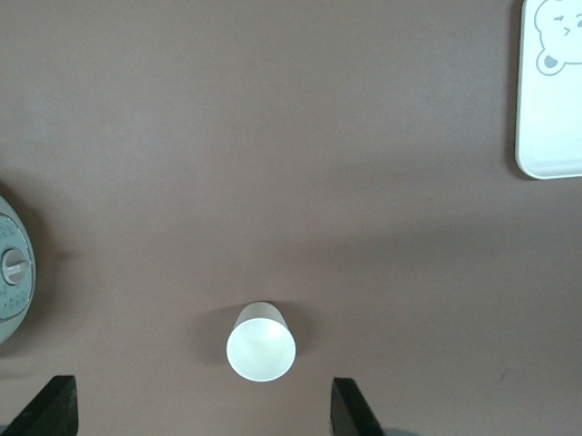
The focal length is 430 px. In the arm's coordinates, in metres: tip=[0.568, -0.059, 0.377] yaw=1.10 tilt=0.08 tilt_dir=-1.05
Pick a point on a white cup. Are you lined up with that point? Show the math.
White cup: at (261, 341)
Spot straight below the gripper: (236, 239)
Error right in the picture ≈ 0.027 m
Error up in the picture ≈ -0.102 m
Picture right, in the arm's axes = (cos(yaw), sin(yaw)) = (cos(1.10), sin(1.10)) = (0.454, 0.891)
Picture up, in the arm's axes = (-sin(yaw), cos(yaw)) = (-0.891, 0.454)
Move = error right × picture right + error up × picture up = 0.027 × (0.454, 0.891) + (-0.102) × (-0.891, 0.454) = (0.103, -0.022) m
Goal = tip + move = (0.568, -0.059) + (0.103, -0.022) = (0.671, -0.081) m
Length of the move = √(0.103² + (-0.022)²) = 0.105 m
Lined up (within 0.02 m)? 0.105 ≥ 0.02, so no
